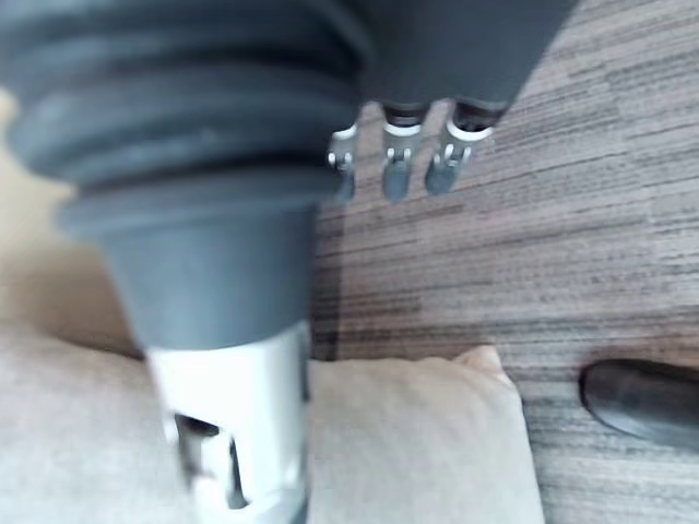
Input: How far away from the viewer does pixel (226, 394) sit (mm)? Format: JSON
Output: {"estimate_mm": 64}
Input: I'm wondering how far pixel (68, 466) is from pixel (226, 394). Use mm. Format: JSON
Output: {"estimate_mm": 76}
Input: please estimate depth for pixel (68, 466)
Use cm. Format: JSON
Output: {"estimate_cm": 9.7}
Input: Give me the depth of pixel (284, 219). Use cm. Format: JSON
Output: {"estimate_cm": 6.3}
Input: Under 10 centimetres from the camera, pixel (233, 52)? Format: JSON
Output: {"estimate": true}
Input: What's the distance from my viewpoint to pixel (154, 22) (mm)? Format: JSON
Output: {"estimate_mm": 44}
